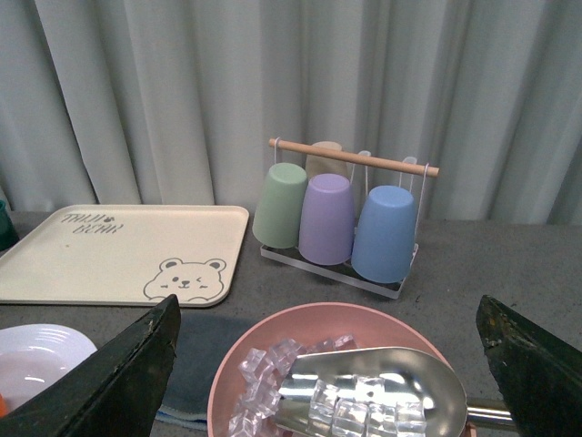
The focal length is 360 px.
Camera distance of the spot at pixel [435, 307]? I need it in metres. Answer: About 0.498 metres
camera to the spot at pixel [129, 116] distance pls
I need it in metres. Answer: About 0.641 metres
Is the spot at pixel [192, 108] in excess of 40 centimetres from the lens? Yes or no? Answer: Yes
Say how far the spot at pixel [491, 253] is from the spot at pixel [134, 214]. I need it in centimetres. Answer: About 66.1 centimetres
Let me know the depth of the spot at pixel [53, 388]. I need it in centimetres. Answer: About 6.6 centimetres
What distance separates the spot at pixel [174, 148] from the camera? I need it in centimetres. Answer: About 64.4 centimetres
